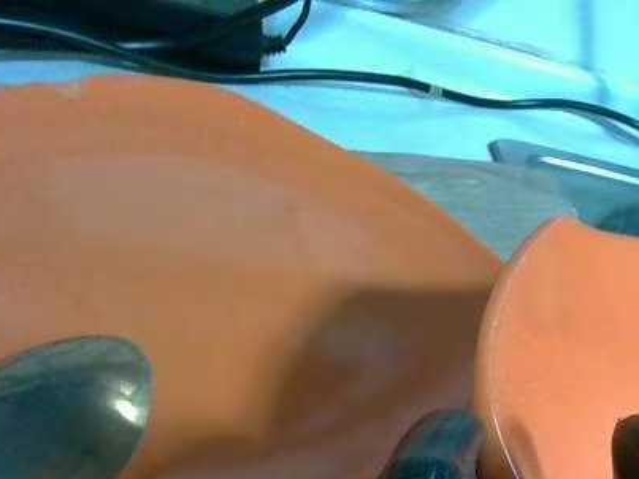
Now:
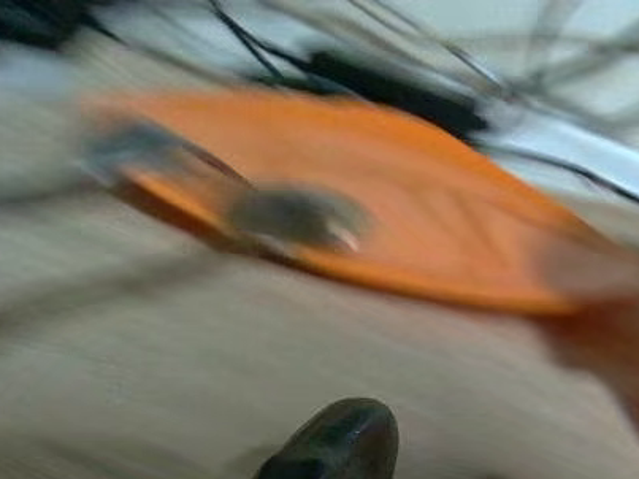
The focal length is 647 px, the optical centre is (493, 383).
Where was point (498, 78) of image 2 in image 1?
out of view
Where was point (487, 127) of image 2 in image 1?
[273, 44]
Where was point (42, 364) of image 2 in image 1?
out of view
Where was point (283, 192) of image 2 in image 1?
[34, 372]
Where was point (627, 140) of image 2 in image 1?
[448, 26]
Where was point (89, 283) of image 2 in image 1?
out of view
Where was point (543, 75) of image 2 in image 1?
out of view
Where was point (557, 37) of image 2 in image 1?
out of view
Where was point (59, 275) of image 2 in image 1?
out of view
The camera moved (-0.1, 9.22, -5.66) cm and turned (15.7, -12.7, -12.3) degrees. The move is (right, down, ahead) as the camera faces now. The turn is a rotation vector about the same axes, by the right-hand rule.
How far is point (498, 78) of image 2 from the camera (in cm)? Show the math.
Same point in image 1: out of view, so can't triangulate
Depth: about 48.7 cm
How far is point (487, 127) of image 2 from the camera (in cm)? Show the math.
Same point in image 1: (273, 44)
Lens distortion: small
With the camera's turn undone = (273, 44) rotated by (-15.7, 12.7, 12.3) degrees = (486, 235)
Shift in y = 235 - 127 = 108 px
Pixels from centre = 235 - 383 = -148 px
Depth = (focal length * move down - pixels from centre * move ahead) / shift = (647 * 9.22 - (-148) * (-5.66)) / 108 = (5965.34 - 837.68) / 108 = 5127.66 / 108 = 47.5 cm
